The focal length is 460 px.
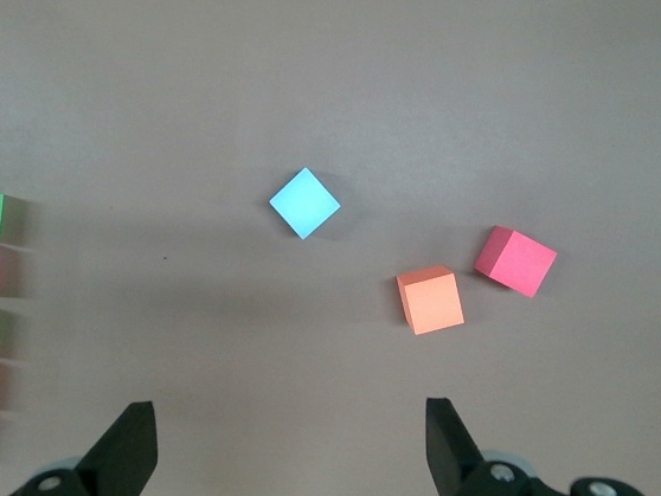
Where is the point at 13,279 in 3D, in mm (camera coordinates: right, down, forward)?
(-415, 42, 588)

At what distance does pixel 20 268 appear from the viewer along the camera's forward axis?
1.922 feet

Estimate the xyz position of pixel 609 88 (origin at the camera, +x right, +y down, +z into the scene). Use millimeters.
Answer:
(351, -201, 576)

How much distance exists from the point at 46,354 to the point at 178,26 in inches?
18.09

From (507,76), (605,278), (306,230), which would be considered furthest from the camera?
(605,278)

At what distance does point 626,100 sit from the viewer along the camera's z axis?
578 millimetres

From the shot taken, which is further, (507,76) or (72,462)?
(72,462)

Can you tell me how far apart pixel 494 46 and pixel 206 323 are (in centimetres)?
50.7

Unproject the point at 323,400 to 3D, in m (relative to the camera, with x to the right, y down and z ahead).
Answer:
(-0.009, 0.206, 0.620)

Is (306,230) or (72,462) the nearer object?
(306,230)

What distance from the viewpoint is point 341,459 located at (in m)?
0.632

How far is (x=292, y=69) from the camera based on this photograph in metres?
0.561

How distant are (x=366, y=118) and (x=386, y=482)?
1.616ft

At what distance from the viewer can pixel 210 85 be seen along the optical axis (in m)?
0.561

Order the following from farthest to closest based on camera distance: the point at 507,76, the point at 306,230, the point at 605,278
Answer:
the point at 605,278
the point at 507,76
the point at 306,230

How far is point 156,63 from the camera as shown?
556 millimetres

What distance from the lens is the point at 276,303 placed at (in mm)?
600

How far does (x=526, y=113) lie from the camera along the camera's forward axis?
1.893 feet

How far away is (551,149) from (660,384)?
1.168 feet

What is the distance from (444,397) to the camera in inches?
24.56

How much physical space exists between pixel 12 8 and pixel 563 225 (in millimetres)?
741

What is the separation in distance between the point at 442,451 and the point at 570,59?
0.591 m
